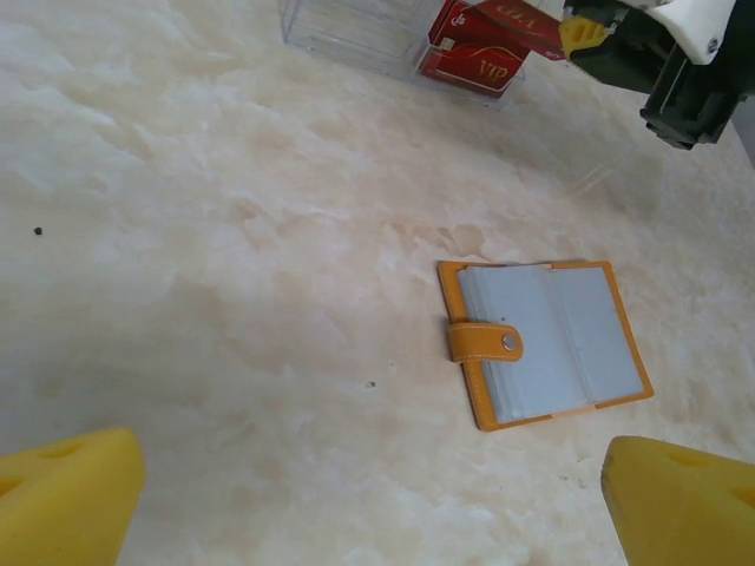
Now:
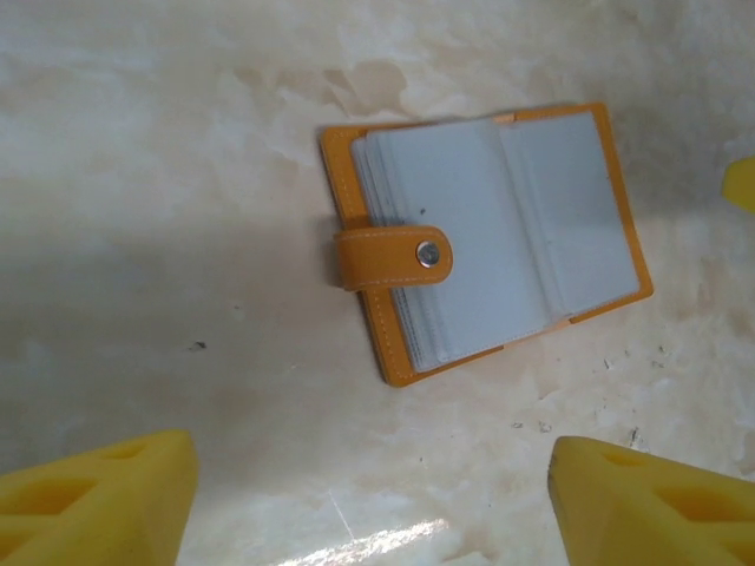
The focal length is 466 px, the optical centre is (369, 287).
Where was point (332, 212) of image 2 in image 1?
[445, 313]
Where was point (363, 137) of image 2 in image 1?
[465, 269]
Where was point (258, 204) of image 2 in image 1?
[404, 303]
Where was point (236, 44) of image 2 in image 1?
[392, 209]
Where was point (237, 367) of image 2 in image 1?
[392, 401]
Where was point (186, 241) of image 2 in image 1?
[366, 319]
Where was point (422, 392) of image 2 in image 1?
[500, 440]
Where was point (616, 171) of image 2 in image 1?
[621, 307]
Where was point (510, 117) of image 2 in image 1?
[549, 265]
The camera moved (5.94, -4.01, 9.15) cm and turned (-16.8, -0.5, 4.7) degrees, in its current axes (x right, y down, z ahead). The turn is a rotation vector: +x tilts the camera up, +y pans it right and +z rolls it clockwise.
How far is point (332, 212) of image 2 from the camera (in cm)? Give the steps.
Match in image 1: (445, 313)
Lens distortion: small
Corrected for the turn = (445, 313) rotated by (16.8, 0.5, -4.7) degrees = (448, 167)
Disparity in x = 448 - 332 = 116 px
Pixels from centre = 448 - 369 = 79 px
Depth = (focal length * move right - pixels from centre * move ahead) / disparity = (466 * 5.94 - 79 * 9.15) / 116 = (2768.04 - 722.85) / 116 = 2045.19 / 116 = 17.6 cm
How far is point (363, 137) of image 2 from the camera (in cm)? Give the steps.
Match in image 1: (465, 269)
Lens distortion: small
Corrected for the turn = (465, 269) rotated by (16.8, 0.5, -4.7) degrees = (467, 118)
Disparity in x = 467 - 363 = 104 px
Pixels from centre = 467 - 369 = 98 px
Depth = (focal length * move right - pixels from centre * move ahead) / disparity = (466 * 5.94 - 98 * 9.15) / 104 = (2768.04 - 896.7) / 104 = 1871.34 / 104 = 18.0 cm
